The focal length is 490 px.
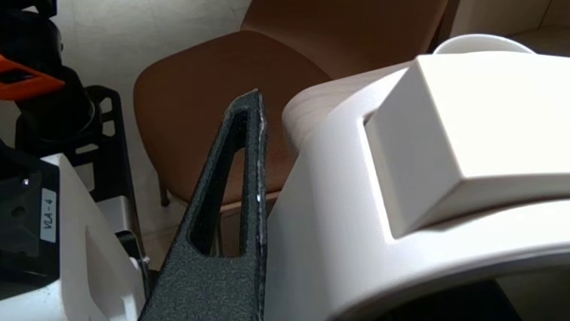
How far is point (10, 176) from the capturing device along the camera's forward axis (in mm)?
308

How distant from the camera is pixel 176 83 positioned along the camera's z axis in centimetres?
98.4

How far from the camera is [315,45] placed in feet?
3.230

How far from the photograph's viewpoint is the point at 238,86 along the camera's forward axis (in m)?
0.958

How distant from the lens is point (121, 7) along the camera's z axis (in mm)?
1967

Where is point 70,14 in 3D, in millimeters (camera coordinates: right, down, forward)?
(-888, -606, 1959)

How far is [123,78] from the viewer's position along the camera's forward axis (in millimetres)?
1675

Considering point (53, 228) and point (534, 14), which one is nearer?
point (53, 228)

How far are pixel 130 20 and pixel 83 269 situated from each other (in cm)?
176.4

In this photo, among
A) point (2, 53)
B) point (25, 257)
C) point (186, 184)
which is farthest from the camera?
point (186, 184)

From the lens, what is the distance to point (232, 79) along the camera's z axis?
970 mm

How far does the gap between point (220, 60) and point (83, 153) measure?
43.4 cm

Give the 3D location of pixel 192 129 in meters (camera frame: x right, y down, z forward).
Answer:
(-0.170, -0.060, 0.898)

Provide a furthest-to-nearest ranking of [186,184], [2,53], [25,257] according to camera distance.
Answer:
[186,184]
[2,53]
[25,257]

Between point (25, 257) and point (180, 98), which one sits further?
point (180, 98)

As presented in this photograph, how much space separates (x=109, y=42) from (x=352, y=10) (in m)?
1.227

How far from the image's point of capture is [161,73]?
39.02 inches

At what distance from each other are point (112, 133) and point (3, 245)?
0.462 meters

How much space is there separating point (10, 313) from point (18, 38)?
14.09 inches

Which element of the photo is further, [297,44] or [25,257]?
[297,44]

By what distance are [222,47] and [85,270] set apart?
0.775m

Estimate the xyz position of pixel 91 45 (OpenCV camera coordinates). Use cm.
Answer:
(-73.2, -43.8, 180.4)

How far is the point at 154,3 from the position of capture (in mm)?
1972
